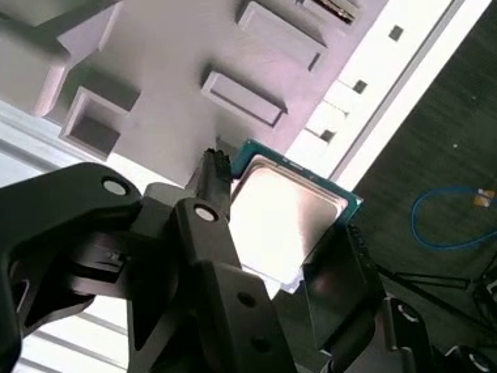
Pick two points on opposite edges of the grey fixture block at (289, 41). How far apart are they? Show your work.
True size ~ 5.5 cm
Edges: (243, 12), (318, 60)
Size in the image = sqrt((318 - 243)**2 + (60 - 12)**2) = 89 px
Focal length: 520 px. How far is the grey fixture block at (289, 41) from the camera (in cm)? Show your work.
Depth = focal length * true size / size in the image = 520 * 5.5 / 89 = 32.1 cm
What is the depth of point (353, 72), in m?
0.347
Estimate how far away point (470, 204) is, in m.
1.343
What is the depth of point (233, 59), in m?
0.335
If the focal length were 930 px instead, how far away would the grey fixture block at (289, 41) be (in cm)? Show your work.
Depth = focal length * true size / size in the image = 930 * 5.5 / 89 = 57.5 cm
